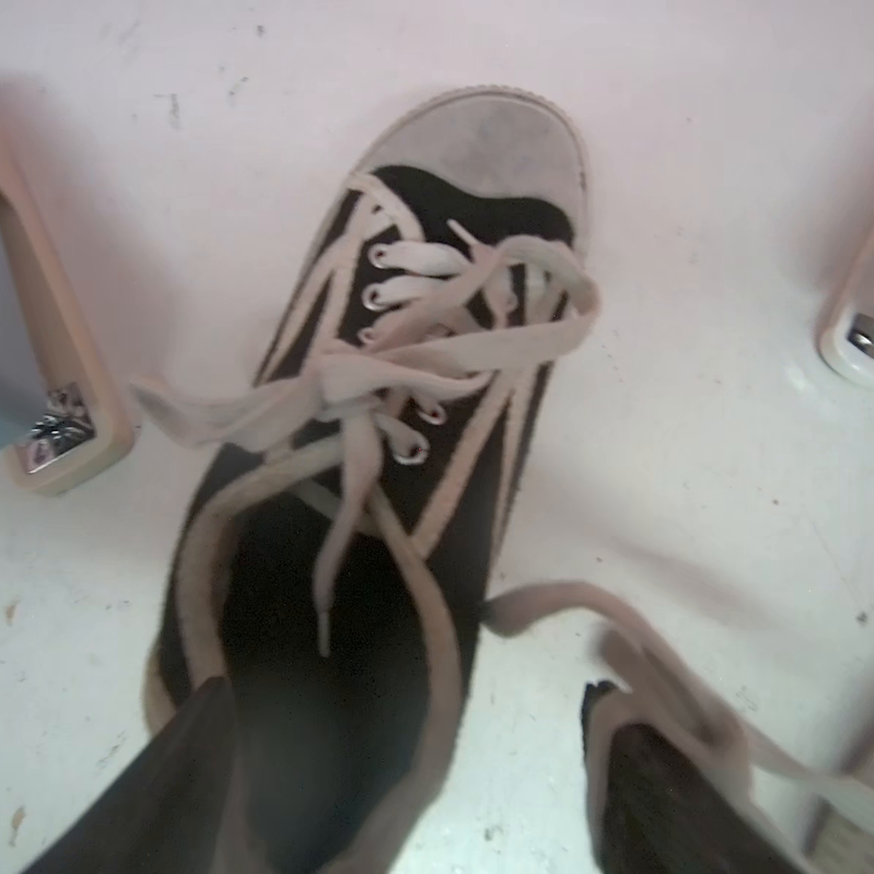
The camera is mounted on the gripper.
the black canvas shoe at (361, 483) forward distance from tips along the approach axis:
3.1 cm
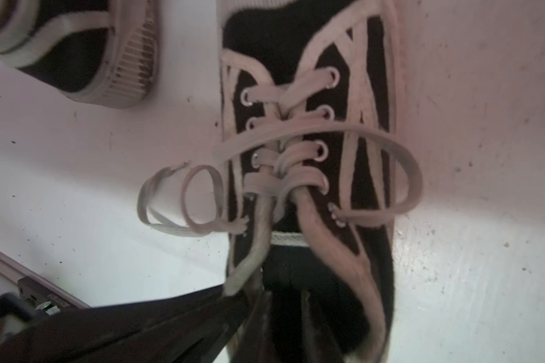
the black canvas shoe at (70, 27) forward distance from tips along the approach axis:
9.5 cm
